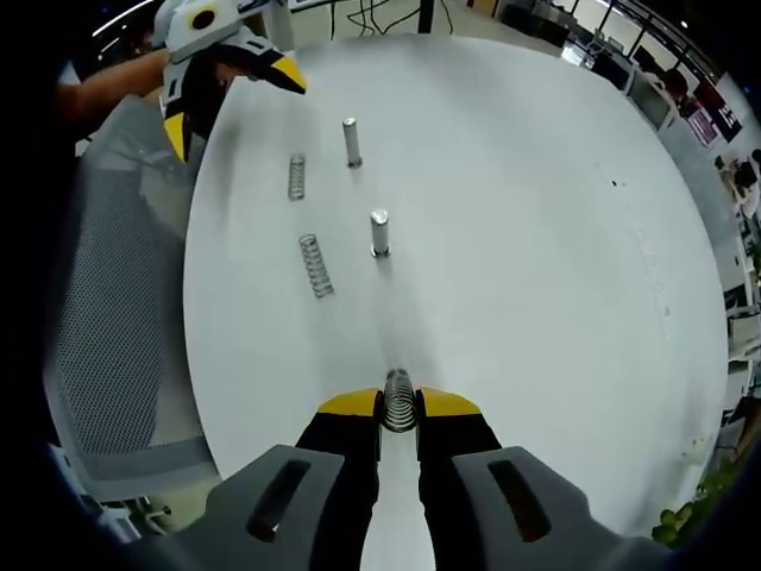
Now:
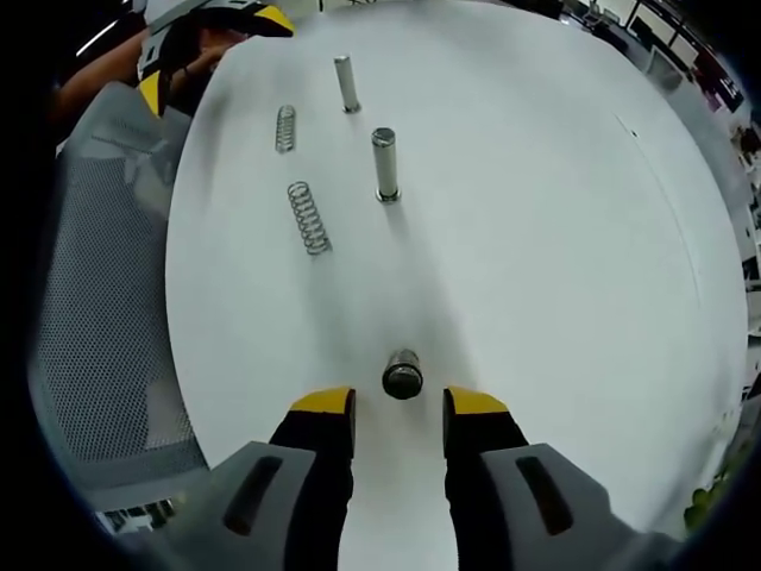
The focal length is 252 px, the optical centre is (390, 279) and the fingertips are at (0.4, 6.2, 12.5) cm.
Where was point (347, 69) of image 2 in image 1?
[353, 133]
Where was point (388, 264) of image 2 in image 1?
[379, 308]
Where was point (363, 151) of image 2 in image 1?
[362, 207]
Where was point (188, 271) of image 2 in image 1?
[206, 296]
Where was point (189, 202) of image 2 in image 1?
[206, 230]
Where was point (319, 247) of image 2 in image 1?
[324, 291]
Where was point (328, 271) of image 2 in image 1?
[331, 311]
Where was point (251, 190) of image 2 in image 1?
[265, 232]
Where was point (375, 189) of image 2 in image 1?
[370, 246]
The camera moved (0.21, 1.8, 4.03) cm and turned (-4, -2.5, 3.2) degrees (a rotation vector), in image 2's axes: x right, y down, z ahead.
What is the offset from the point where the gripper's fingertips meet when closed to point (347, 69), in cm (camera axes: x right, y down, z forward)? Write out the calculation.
Same point in image 1: (353, 133)
Lens distortion: too large to triangulate
Depth by eye ≈ 13.9 cm
Right of the camera ≈ -3.2 cm
Down from the camera ≈ -15.9 cm
Offset = (right, down, depth) - fingertips = (-3.2, -15.9, 13.9) - (0.4, 6.2, 12.5) = (-3.6, -22.1, 1.4) cm
Would the fingertips close on that exact spot? no
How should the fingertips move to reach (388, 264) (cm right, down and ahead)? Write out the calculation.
Same point in image 1: (379, 308)
Lens distortion: small
Without the rotation = (379, 308) rotated by (4, 2.5, -3.2) degrees = (391, 291)
Parallax in y = 291 - 264 = 27 px
Pixels from centre = 291 - 279 = 12 px
Depth = (focal length * move down - pixels from centre * move ahead) / parallax = (252 * 1.8 - 12 * 4.03) / 27 = (453.6 - 48.36) / 27 = 405.24 / 27 = 15.0 cm
Right of the camera = (x - centre x) * depth / focal length = (388 - 390) * 15.0 / 252 = -0.1 cm
Down from the camera = (y - centre y) * depth / focal length = (264 - 279) * 15.0 / 252 = -0.9 cm
Offset = (right, down, depth) - fingertips = (-0.1, -0.9, 15.0) - (0.4, 6.2, 12.5) = (-0.5, -7.1, 2.5) cm
Would the fingertips close on that exact spot? no
